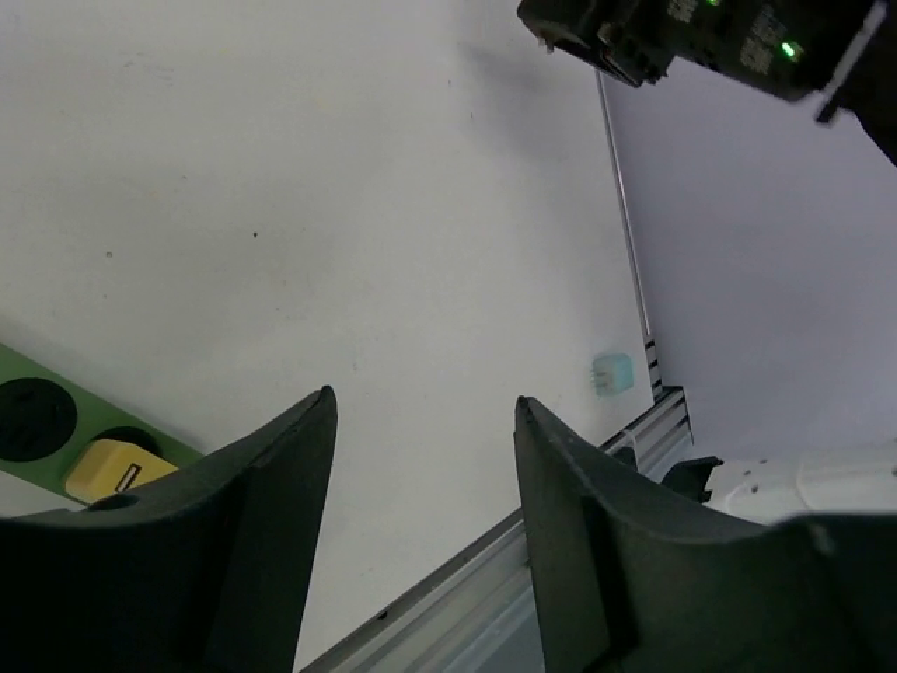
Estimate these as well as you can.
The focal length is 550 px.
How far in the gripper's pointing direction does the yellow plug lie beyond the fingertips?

around 0.7 in

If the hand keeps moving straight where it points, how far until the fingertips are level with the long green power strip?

around 2.1 in

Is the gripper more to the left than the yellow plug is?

no

